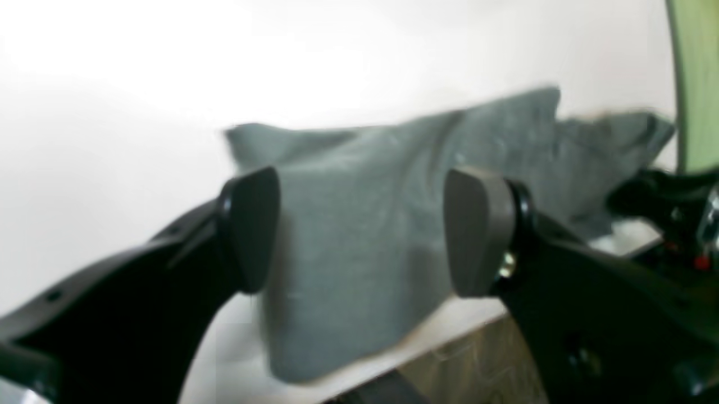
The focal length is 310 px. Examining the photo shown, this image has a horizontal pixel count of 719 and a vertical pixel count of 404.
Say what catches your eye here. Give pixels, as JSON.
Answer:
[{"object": "t-shirt", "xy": [365, 185]}, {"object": "table", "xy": [113, 84]}]

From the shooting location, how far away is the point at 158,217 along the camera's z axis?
159 millimetres

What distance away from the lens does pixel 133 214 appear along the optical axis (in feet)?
0.51

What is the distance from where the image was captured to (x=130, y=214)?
15.4 centimetres

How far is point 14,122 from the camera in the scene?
13.3cm
